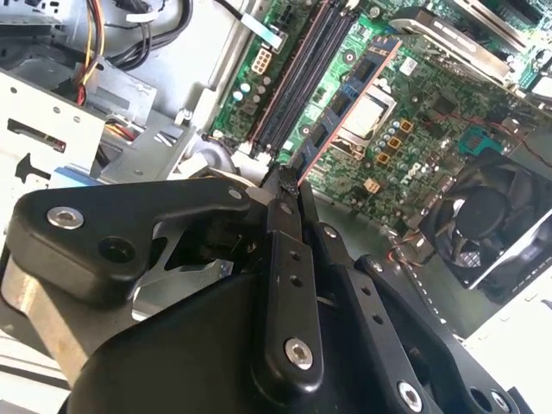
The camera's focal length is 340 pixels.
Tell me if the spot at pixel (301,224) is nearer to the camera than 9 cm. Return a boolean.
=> false
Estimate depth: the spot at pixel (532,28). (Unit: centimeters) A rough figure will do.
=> about 29 cm
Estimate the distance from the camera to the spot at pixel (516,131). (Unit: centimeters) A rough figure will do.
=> about 31 cm
